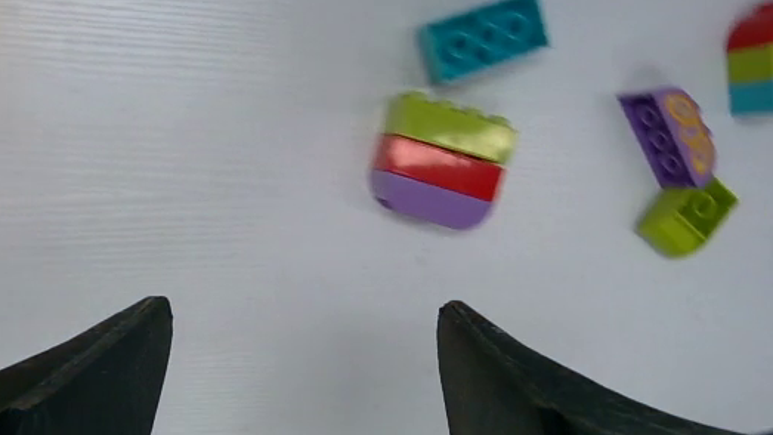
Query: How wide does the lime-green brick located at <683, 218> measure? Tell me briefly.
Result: My estimate is 0.051 m.
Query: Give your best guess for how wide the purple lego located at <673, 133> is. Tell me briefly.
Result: Close to 0.034 m.
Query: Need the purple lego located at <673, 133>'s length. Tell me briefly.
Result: 0.061 m.
